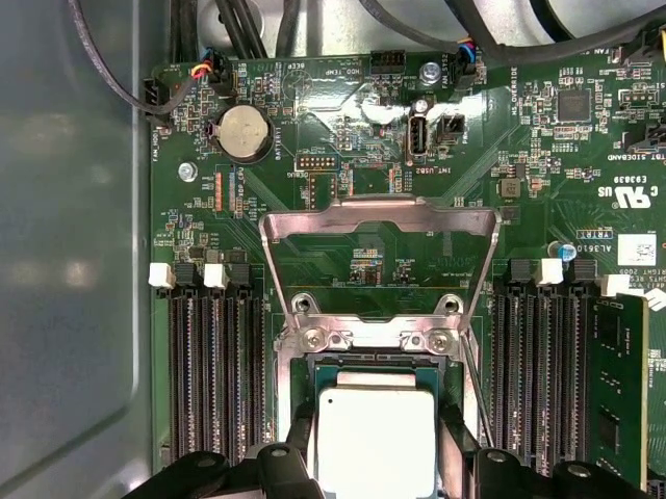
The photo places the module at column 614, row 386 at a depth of 0.131 meters.
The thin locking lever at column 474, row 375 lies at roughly 0.153 meters from the camera.
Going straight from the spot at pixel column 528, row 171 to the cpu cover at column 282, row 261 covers 0.098 meters.
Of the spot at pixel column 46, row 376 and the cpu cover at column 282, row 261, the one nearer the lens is the spot at pixel column 46, row 376.
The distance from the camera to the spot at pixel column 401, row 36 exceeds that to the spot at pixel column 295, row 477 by 0.078 meters.
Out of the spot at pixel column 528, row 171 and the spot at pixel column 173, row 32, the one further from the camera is the spot at pixel column 173, row 32.
